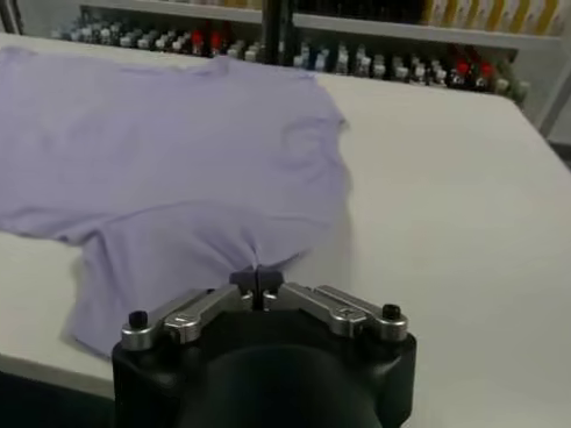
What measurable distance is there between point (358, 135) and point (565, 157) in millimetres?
2293

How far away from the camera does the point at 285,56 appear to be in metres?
1.402

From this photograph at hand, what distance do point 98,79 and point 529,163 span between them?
606 mm

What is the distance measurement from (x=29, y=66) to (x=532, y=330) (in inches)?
28.96

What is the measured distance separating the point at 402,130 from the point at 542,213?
0.639ft

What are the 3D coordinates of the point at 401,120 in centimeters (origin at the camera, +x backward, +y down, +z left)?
(-55.0, -13.1, -16.2)

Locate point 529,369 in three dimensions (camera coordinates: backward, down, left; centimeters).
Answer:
(-26.0, 10.3, -16.1)

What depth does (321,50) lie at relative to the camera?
5.052 feet

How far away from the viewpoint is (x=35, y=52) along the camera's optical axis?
632mm

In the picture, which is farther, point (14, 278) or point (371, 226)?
point (371, 226)

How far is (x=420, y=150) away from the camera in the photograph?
19.06 inches

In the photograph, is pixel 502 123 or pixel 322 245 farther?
pixel 502 123

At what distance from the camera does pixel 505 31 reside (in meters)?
1.317

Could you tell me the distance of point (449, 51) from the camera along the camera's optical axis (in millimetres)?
1545

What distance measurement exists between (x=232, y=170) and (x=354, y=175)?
0.133 metres

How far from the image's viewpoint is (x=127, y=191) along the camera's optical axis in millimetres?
363

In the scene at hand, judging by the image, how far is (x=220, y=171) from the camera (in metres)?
0.402

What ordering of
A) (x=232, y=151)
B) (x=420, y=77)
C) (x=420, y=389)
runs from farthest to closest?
(x=420, y=77), (x=232, y=151), (x=420, y=389)

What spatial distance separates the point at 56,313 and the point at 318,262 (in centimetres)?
19.6

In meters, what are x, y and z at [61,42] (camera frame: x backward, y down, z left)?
(-0.698, -0.321, 0.420)

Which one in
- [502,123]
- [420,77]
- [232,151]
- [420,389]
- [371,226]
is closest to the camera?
[420,389]

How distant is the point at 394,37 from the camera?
61.93 inches

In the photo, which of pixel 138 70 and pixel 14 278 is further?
pixel 138 70
